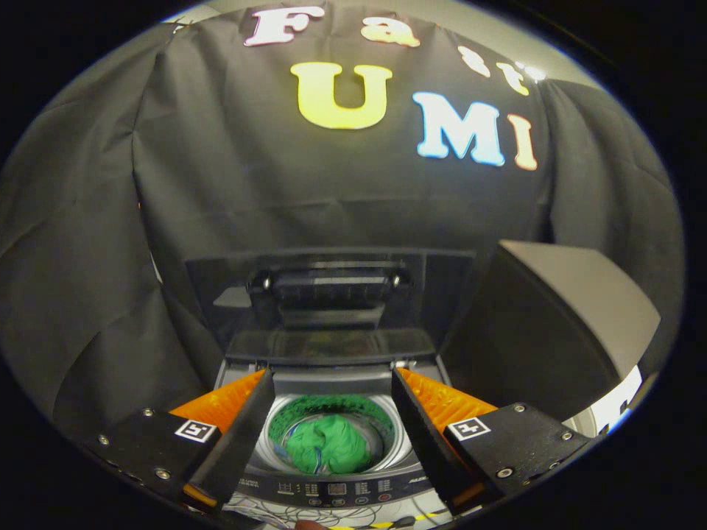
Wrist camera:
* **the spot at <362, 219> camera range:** 772mm
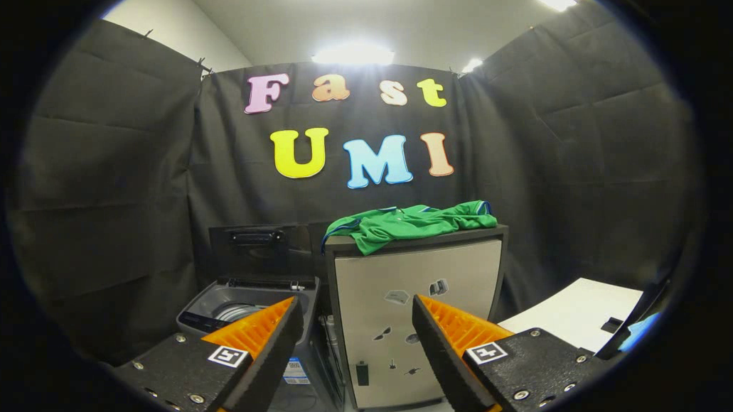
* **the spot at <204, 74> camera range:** 1043mm
